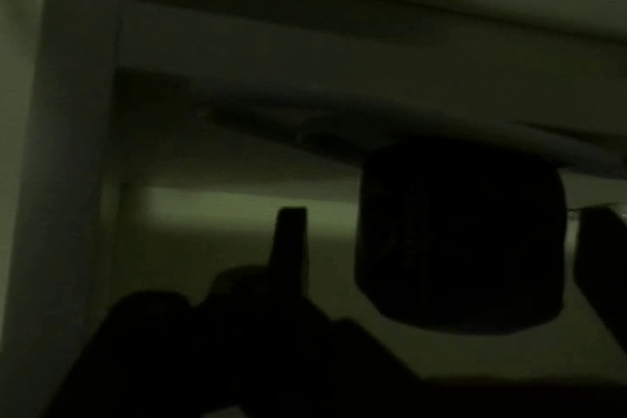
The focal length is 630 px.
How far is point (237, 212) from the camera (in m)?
0.495
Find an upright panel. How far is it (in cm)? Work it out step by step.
Position in the image: (66, 142)
Edge pixels: (25, 142), (105, 152)
Size in pixels = sqrt((105 - 25)**2 + (152 - 142)**2) = 81 px
Physical size ~ 1.2 cm
Distance = focal length * physical size / size in pixels = 630 * 1.2 / 81 = 9.3 cm
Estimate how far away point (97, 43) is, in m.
0.105
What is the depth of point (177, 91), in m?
0.124
